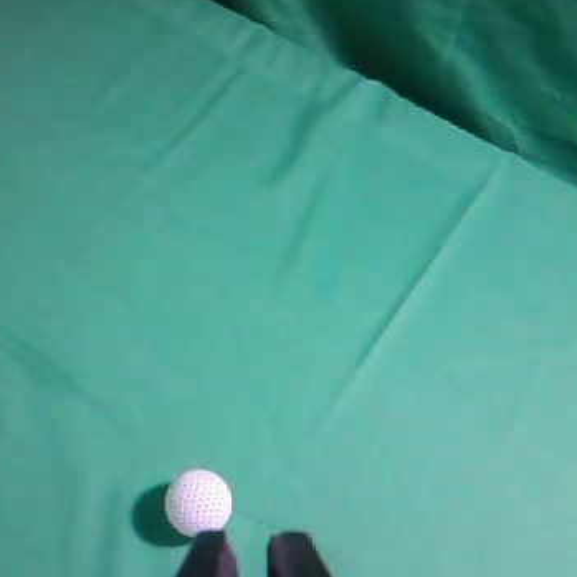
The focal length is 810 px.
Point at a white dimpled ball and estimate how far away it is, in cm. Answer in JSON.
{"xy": [200, 495], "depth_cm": 47.9}
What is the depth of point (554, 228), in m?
0.62
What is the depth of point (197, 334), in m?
0.57
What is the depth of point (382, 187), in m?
0.63
